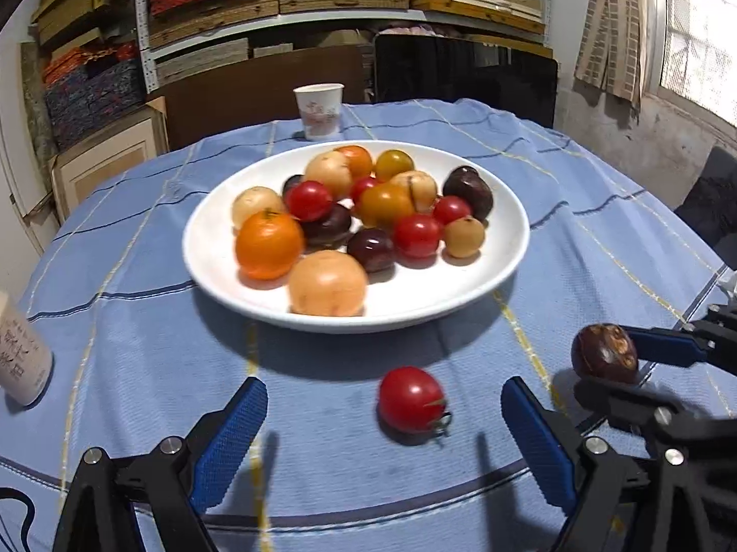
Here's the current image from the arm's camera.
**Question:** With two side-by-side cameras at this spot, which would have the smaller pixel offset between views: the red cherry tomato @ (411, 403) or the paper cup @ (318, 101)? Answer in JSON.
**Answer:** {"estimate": "the paper cup"}

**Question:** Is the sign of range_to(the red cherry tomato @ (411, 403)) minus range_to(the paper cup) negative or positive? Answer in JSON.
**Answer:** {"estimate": "negative"}

